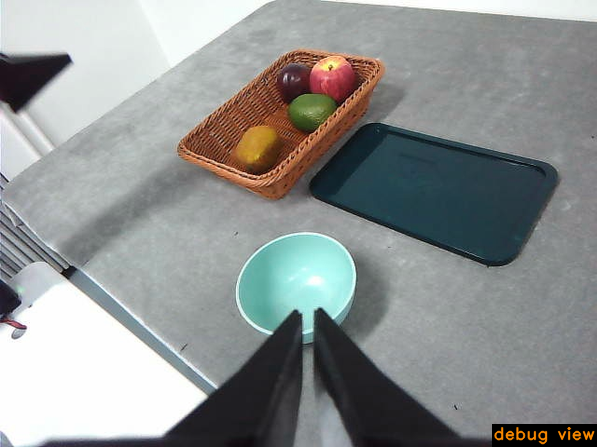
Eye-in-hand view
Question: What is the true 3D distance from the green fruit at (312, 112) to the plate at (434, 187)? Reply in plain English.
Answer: roughly 203 mm

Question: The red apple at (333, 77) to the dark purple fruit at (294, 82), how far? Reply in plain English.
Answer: Around 70 mm.

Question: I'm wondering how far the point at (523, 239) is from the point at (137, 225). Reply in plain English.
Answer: It comes to 494 mm.

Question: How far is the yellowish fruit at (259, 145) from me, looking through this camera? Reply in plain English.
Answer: Somewhere near 575 mm.

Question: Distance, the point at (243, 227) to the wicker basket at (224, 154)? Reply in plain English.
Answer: Roughly 155 mm in a straight line.

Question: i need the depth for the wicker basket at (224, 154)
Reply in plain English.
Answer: Roughly 652 mm.

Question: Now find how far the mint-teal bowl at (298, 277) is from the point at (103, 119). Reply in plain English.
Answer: Looks like 609 mm.

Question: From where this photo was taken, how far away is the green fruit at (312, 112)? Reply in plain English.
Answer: I'd estimate 598 mm.

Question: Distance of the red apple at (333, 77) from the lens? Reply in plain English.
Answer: Approximately 608 mm.

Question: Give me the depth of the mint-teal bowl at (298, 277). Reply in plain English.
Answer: 457 mm, roughly.

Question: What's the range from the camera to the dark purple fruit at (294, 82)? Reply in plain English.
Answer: I'd estimate 647 mm.

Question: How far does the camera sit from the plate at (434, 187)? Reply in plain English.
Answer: The camera is 518 mm from the plate at (434, 187).

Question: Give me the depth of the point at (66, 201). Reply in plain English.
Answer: Roughly 681 mm.

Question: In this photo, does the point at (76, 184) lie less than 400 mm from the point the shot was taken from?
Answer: No

